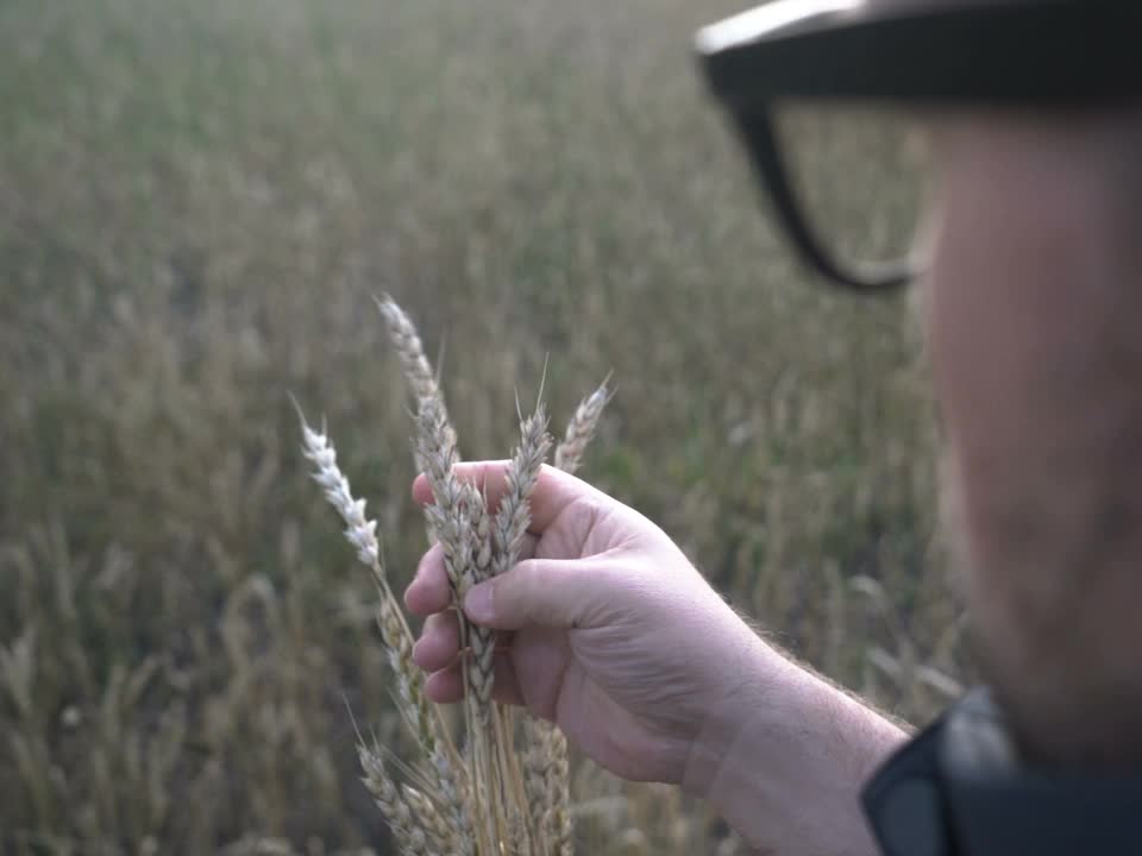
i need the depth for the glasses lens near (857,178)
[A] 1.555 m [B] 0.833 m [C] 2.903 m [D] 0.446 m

[D] 0.446 m

